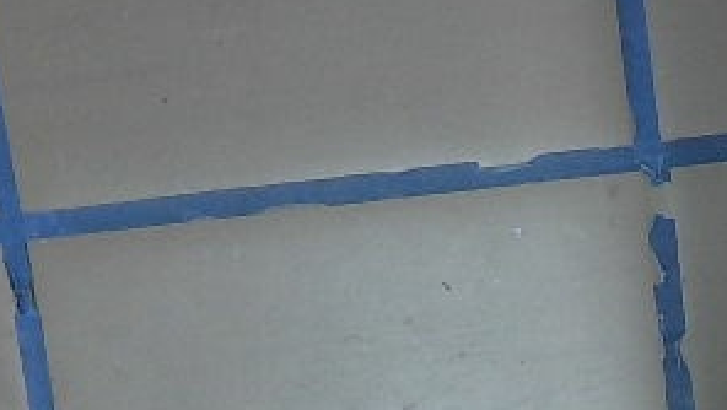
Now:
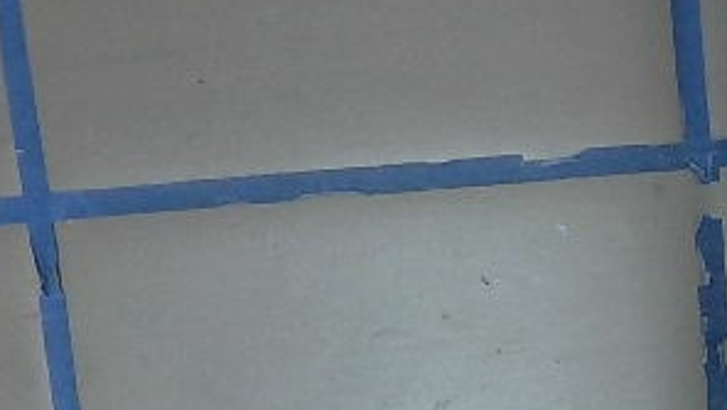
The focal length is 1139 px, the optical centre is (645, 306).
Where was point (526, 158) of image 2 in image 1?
[483, 165]
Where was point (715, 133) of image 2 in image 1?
[665, 135]
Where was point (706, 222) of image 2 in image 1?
[659, 222]
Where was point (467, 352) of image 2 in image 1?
[432, 356]
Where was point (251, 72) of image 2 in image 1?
[213, 90]
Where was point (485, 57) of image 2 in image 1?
[439, 69]
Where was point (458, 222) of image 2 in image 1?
[418, 229]
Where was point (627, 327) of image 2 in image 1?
[586, 327]
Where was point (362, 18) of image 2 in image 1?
[318, 34]
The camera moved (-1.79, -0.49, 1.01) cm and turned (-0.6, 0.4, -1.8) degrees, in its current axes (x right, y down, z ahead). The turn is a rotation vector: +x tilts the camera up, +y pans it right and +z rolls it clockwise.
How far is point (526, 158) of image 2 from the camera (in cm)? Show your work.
Match in image 1: (483, 165)
Lens distortion: small
Without the rotation = (483, 165) rotated by (0.6, -0.4, 1.8) degrees = (479, 148)
Disparity in x = 479 - 526 = -47 px
Pixels from centre = 479 - 645 = -166 px
Depth = (focal length * move right - pixels from centre * move ahead) / disparity = (1139 * (-1.79) - (-166) * 1.01) / (-47) = (-2038.81 - (-167.66)) / (-47) = -1871.15 / (-47) = 39.8 cm
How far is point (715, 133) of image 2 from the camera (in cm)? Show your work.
Match in image 1: (665, 135)
Lens distortion: small
Without the rotation = (665, 135) rotated by (0.6, -0.4, 1.8) degrees = (663, 123)
Disparity in x = 663 - 715 = -52 px
Pixels from centre = 663 - 645 = 18 px
Depth = (focal length * move right - pixels from centre * move ahead) / disparity = (1139 * (-1.79) - 18 * 1.01) / (-52) = (-2038.81 - 18.18) / (-52) = -2056.99 / (-52) = 39.6 cm
